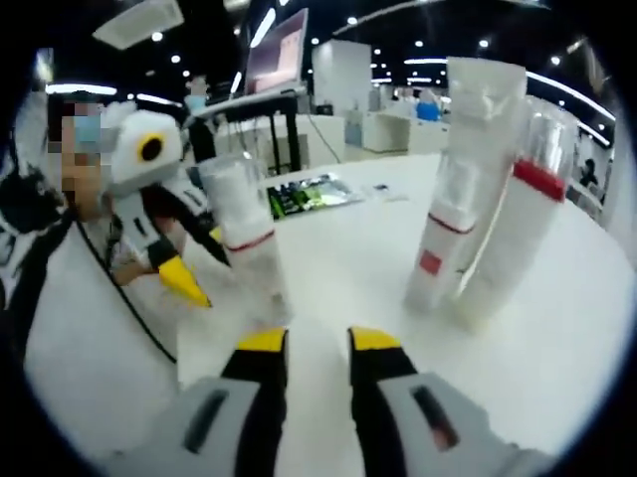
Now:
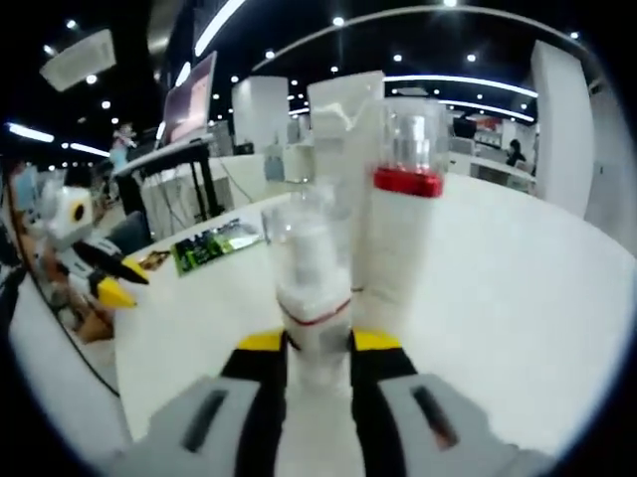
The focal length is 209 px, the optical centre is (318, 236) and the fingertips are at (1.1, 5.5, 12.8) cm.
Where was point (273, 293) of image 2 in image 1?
[366, 258]
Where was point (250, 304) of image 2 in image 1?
[338, 264]
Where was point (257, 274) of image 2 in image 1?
[349, 235]
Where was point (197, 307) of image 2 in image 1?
[283, 258]
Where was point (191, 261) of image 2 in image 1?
[277, 210]
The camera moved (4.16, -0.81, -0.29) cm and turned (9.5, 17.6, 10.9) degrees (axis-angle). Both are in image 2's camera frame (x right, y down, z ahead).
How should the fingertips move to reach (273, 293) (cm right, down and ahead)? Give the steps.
Match in image 1: (366, 258)
Lens distortion: too large to triangulate
Depth: about 21.9 cm
Right of the camera: about -5.0 cm
Down from the camera: about 6.3 cm
Offset = (right, down, depth) - fingertips = (-5.0, 6.3, 21.9) - (1.1, 5.5, 12.8) = (-6.1, 0.8, 9.1) cm
Between the fingers? no
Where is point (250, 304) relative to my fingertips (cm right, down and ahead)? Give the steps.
Match in image 1: (338, 264)
Lens distortion: too large to triangulate
Depth: about 20.5 cm
Right of the camera: about -7.3 cm
Down from the camera: about 7.2 cm
Offset = (right, down, depth) - fingertips = (-7.3, 7.2, 20.5) - (1.1, 5.5, 12.8) = (-8.4, 1.7, 7.7) cm
Between the fingers? no
